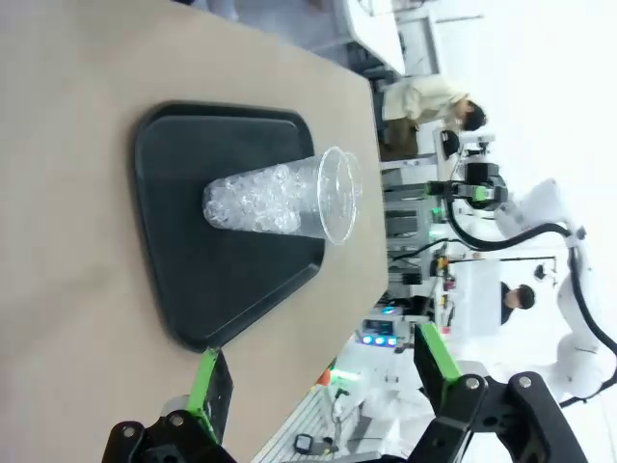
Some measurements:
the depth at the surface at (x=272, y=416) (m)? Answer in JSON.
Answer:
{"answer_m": 0.472}
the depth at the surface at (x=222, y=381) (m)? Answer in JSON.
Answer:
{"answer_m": 0.126}
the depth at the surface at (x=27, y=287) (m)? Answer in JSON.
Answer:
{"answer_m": 0.200}
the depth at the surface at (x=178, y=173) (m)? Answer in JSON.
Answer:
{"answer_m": 0.341}
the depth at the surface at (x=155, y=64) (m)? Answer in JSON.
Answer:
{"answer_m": 0.310}
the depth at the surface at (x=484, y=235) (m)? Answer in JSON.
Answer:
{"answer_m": 2.196}
